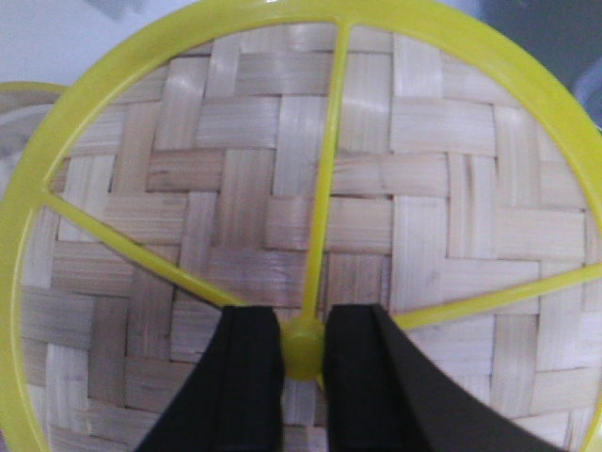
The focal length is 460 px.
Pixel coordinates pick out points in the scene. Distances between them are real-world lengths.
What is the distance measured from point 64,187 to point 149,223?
30mm

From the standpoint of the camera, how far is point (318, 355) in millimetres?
109

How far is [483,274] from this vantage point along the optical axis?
5.02 inches

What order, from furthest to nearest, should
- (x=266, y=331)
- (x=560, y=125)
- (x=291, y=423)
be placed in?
(x=560, y=125)
(x=291, y=423)
(x=266, y=331)

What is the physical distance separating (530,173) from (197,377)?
0.356ft

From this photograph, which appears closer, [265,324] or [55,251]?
[265,324]

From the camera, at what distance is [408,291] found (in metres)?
0.125

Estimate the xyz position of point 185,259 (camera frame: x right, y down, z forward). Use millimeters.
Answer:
(-31, 12, 130)

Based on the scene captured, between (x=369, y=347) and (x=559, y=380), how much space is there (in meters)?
0.068

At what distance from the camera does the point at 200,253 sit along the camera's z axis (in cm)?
13.0

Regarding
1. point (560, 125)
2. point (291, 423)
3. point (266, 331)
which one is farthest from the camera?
point (560, 125)

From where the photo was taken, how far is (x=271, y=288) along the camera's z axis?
0.415ft

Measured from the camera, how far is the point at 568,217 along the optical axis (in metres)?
0.136

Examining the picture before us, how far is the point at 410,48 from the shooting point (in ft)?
0.472

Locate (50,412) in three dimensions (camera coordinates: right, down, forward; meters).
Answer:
(-0.071, 0.056, 0.133)

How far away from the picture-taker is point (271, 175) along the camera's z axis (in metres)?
0.131

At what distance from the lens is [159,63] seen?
14.8 cm

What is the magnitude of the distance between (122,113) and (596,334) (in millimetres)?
154

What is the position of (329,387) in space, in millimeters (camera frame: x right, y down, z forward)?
(6, 35, 94)

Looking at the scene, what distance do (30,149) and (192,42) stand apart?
0.195 ft

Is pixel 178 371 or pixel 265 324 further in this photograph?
pixel 178 371

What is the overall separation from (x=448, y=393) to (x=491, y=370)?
0.057m

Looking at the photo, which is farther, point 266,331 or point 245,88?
point 245,88
